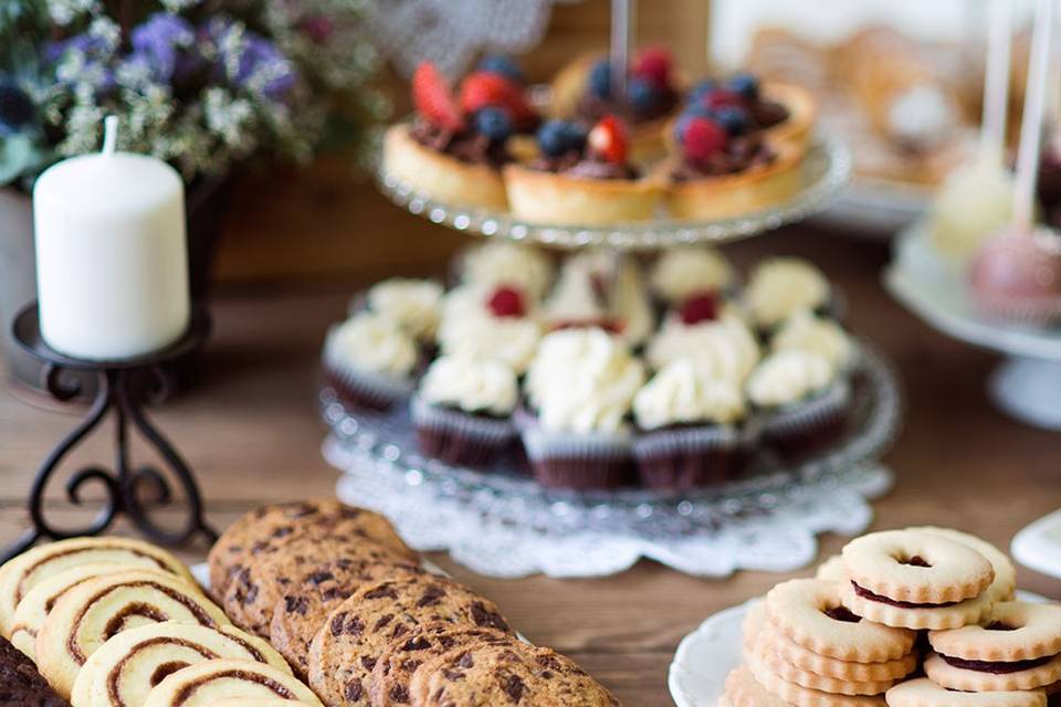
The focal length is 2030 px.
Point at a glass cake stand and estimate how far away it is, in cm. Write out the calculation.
Pixel: (629, 503)
Opposite edges: (346, 450), (885, 450)
Size in pixels = 885 − 346 = 539 px
True size ≈ 27.7 cm
Distance from the camera = focal length × true size / size in pixels = 2030 × 27.7 / 539 = 104.3 cm
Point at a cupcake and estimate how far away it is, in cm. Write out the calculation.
Pixel: (580, 410)
Opposite edges: (576, 488), (586, 328)
Size in pixels = √((586 − 576)² + (488 − 328)²) = 160 px
True size ≈ 8.0 cm
Distance from the camera = focal length × true size / size in pixels = 2030 × 8.0 / 160 = 101.5 cm
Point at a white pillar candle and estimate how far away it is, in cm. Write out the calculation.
Pixel: (111, 254)
Opposite edges: (108, 119), (113, 358)
Size in pixels = √((113 − 108)² + (358 − 119)²) = 239 px
True size ≈ 10.6 cm
Distance from the camera = focal length × true size / size in pixels = 2030 × 10.6 / 239 = 90.0 cm
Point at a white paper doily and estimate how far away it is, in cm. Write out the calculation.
Pixel: (607, 547)
Opposite edges: (337, 494), (863, 529)
Size in pixels = √((863 − 337)² + (529 − 494)²) = 527 px
True size ≈ 26.5 cm
Distance from the camera = focal length × true size / size in pixels = 2030 × 26.5 / 527 = 102.1 cm
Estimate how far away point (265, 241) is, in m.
1.312
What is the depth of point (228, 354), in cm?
122.9
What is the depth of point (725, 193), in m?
1.040
